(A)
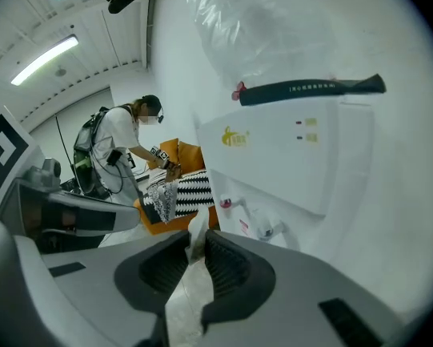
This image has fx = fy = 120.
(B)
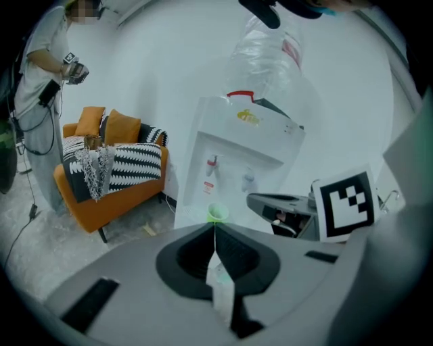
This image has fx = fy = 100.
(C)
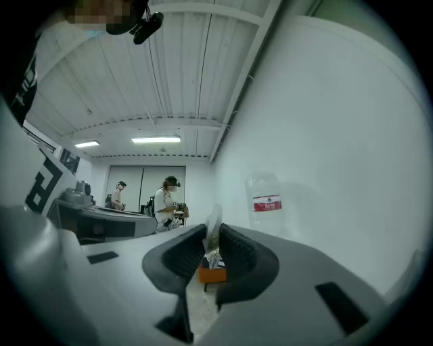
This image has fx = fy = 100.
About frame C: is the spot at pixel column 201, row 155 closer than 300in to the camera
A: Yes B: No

A

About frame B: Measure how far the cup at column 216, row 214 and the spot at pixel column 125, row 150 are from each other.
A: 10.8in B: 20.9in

B

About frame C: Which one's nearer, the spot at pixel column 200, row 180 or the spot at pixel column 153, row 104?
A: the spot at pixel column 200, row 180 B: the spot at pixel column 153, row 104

B

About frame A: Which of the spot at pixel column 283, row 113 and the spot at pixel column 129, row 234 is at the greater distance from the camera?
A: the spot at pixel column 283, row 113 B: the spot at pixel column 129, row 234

B

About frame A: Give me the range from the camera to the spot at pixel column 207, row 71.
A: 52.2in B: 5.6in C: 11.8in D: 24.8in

D

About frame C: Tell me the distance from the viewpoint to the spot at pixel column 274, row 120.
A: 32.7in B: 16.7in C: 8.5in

A

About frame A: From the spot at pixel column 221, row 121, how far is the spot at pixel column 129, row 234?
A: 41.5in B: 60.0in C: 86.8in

B

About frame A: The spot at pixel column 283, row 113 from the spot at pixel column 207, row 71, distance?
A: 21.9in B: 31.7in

B

